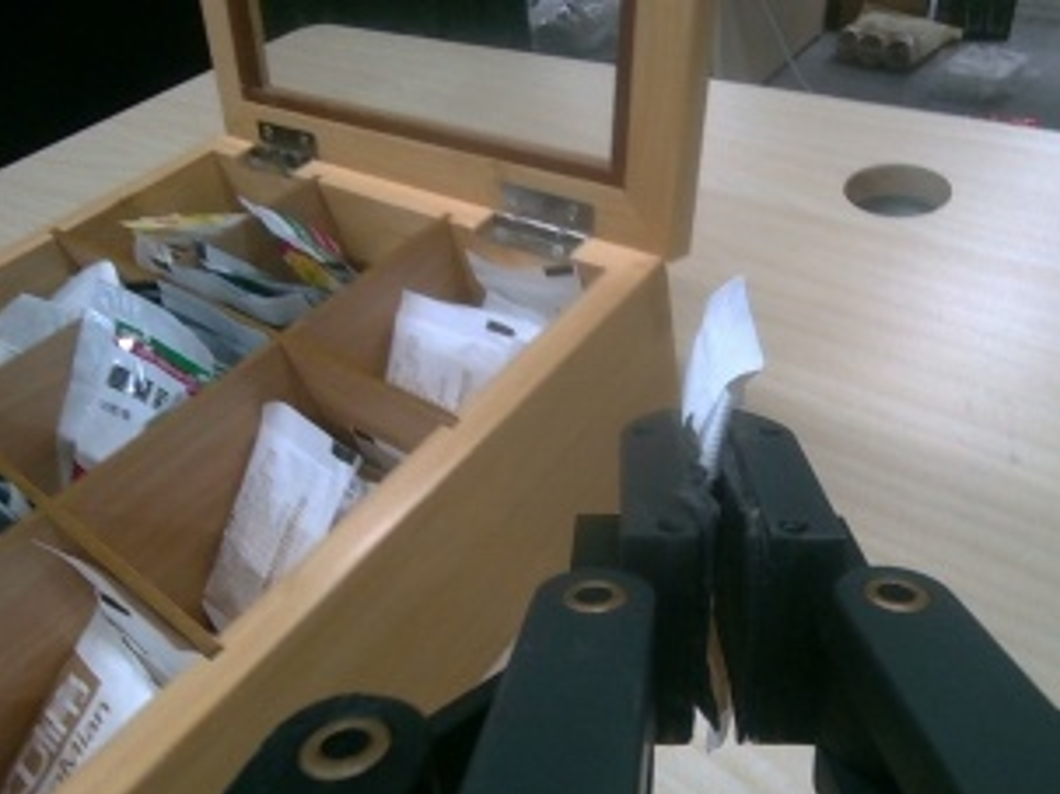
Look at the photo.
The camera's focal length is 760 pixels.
Input: Is the lid's pixel column index in the image lower than the thin white packet at pixel <299, 491>'s?
Output: no
Input: Scanning this photo from bottom to top, which of the hinge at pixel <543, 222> or the lid do you reach last?
Output: the lid
Input: If the thin white packet at pixel <299, 491> and the lid were packed into a tray keeping their left-to-right order from the photo, which end would the thin white packet at pixel <299, 491> go in, right or left?
Output: left
